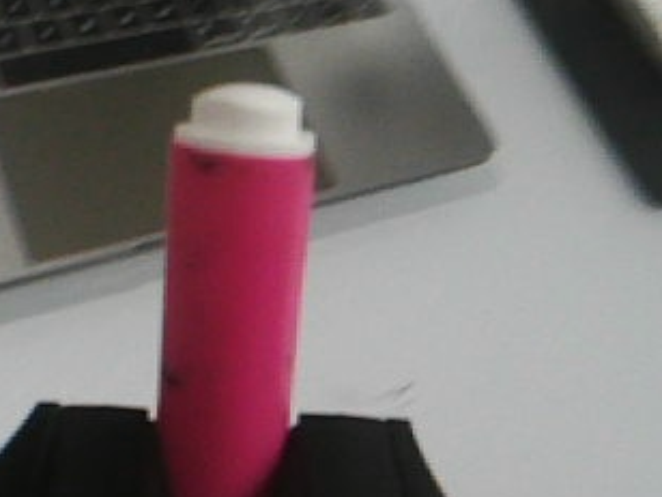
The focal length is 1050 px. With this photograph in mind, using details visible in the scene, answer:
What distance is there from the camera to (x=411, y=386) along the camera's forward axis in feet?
1.394

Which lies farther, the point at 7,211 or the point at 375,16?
the point at 375,16

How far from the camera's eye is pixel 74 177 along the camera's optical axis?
43.0cm

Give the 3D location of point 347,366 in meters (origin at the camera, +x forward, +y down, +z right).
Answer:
(0.423, 0.047, 0.006)

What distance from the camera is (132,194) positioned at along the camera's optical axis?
43.2 cm

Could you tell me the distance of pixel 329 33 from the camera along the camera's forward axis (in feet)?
1.681

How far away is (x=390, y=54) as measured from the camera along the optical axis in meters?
0.514

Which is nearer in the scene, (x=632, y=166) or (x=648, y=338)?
(x=648, y=338)

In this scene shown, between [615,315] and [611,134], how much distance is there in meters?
0.103

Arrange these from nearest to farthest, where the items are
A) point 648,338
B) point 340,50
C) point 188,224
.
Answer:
1. point 188,224
2. point 648,338
3. point 340,50

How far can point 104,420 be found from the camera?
112 millimetres

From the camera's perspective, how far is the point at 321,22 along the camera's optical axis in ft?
1.692

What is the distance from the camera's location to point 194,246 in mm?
100

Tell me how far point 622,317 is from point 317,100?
6.45 inches

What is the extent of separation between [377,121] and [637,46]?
0.165m

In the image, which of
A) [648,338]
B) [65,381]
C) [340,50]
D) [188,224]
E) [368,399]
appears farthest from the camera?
[340,50]

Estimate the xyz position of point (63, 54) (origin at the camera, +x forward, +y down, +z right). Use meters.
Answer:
(0.466, -0.087, -0.120)

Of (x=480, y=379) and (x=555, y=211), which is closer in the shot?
(x=480, y=379)

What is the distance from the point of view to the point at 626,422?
439 mm

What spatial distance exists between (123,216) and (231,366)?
33.3cm

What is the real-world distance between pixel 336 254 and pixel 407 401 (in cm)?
7.1

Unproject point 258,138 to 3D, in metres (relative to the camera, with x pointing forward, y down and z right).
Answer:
(0.097, -0.010, -0.007)

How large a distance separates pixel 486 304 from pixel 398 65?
12.9 cm
